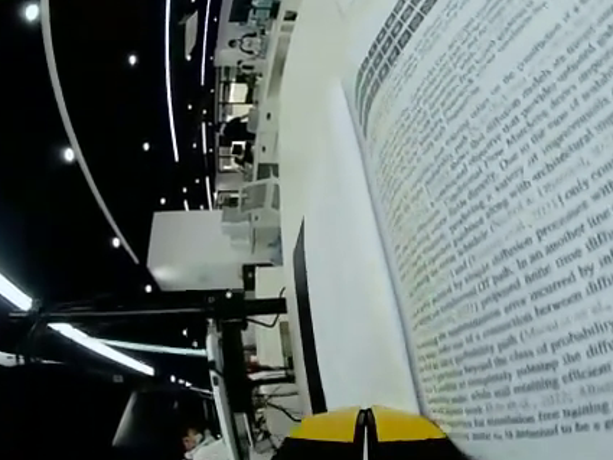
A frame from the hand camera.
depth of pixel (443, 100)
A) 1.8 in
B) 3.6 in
B

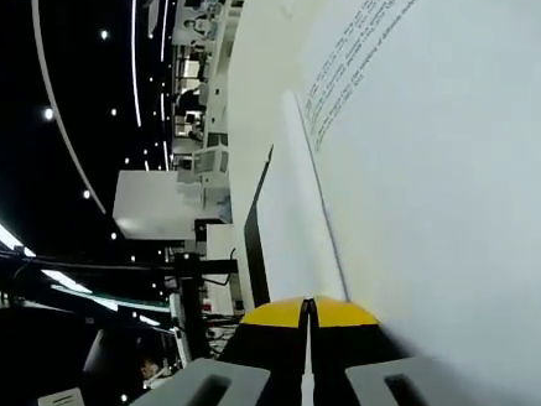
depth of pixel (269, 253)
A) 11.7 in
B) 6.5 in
A

